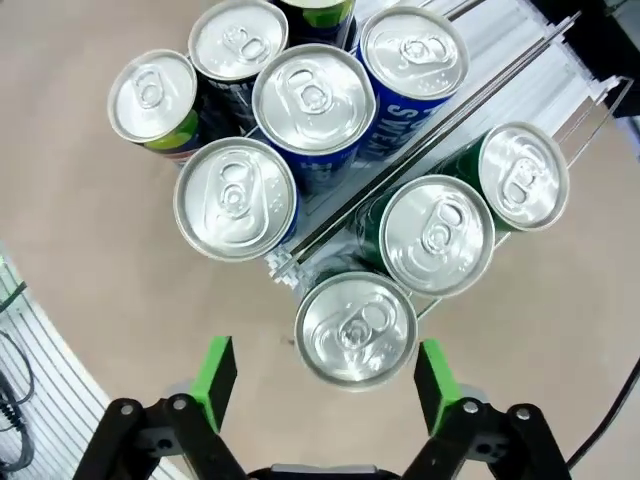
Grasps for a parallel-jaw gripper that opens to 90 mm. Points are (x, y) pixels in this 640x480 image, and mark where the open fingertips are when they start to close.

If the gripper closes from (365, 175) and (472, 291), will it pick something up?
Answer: Yes

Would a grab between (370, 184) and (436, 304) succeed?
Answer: Yes

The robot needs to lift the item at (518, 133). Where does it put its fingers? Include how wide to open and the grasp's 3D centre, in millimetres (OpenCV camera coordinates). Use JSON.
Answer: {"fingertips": [[380, 164], [467, 296]], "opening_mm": 81, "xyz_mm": [53, -8, 172]}

